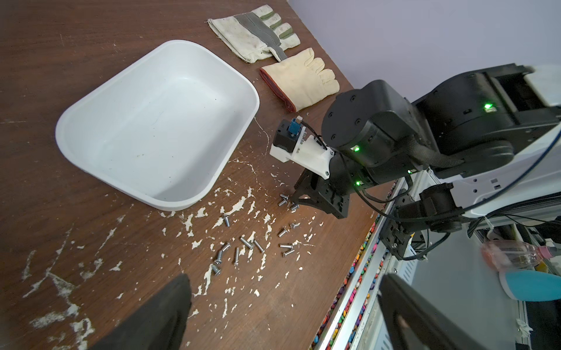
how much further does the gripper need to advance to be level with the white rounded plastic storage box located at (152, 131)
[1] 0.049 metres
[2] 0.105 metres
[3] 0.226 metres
[3] 0.226 metres

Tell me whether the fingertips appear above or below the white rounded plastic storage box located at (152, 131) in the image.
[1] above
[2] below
[2] below

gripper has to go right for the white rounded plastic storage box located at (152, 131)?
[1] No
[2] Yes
[1] No

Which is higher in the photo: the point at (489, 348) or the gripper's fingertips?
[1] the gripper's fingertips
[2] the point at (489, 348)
[1] the gripper's fingertips

